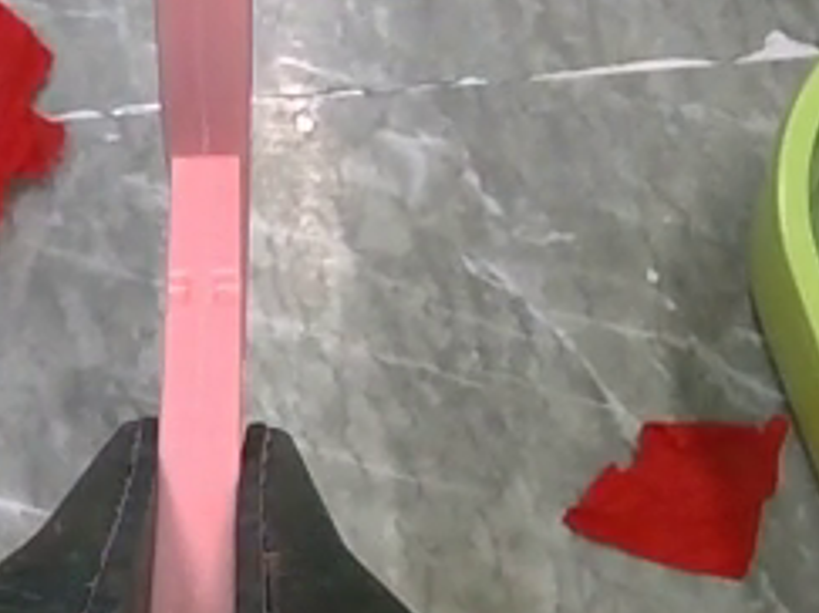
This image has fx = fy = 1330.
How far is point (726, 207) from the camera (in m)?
0.430
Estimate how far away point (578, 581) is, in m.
0.409
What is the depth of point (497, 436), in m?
0.414
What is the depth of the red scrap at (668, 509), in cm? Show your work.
Physical size: about 4.5 cm
Endpoints: (652, 560), (697, 423)
Apparent size = sqrt((697 - 652)^2 + (560 - 423)^2) = 144 px
Depth = focal length * physical size / apparent size = 1330 * 4.5 / 144 = 41.6 cm
